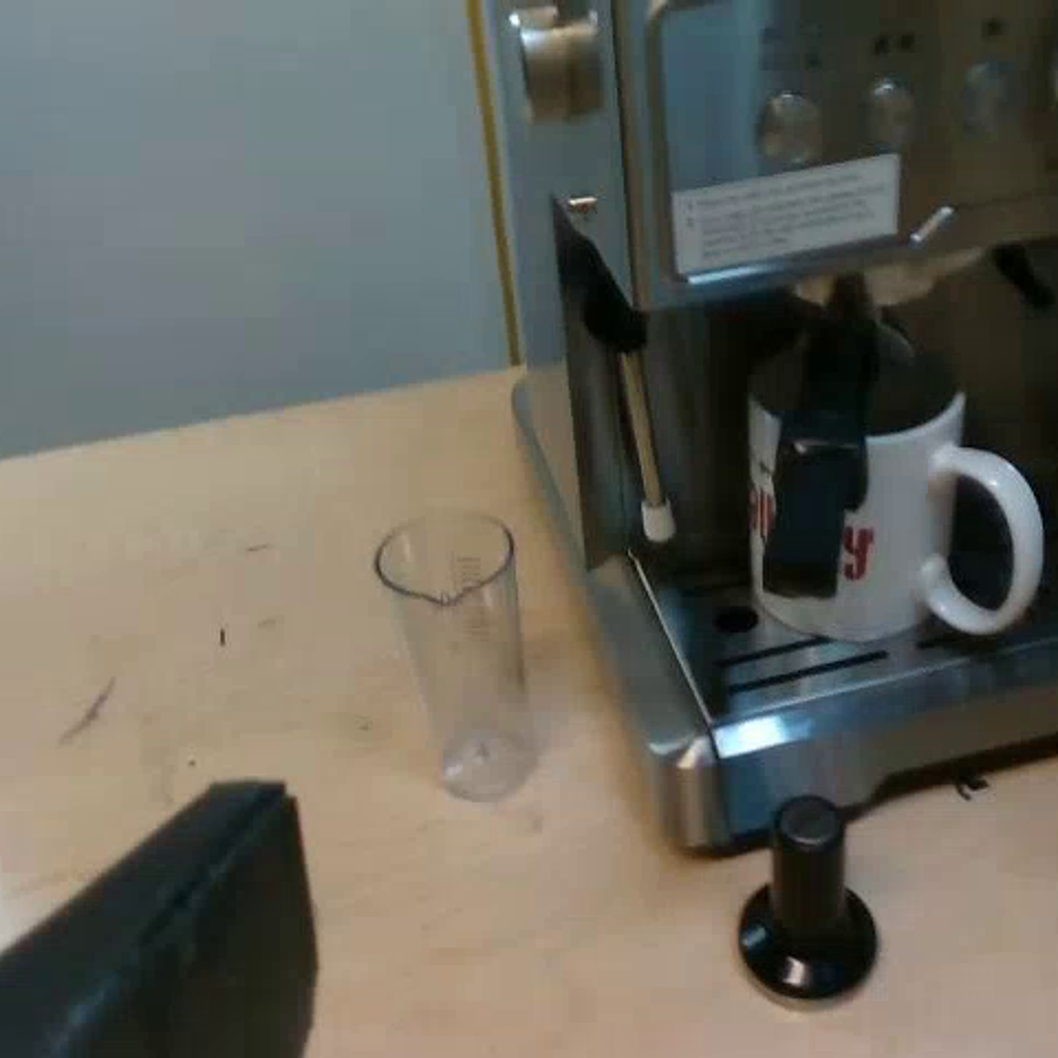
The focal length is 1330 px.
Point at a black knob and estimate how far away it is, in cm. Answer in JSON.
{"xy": [805, 893], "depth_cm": 44.1}
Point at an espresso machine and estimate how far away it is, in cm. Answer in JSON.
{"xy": [810, 133], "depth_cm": 37.4}
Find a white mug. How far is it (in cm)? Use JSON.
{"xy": [915, 497], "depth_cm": 48.3}
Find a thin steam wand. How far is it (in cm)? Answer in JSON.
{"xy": [642, 430], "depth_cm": 51.9}
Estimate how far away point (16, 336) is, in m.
1.116
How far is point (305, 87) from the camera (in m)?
1.082
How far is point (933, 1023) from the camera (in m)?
0.452
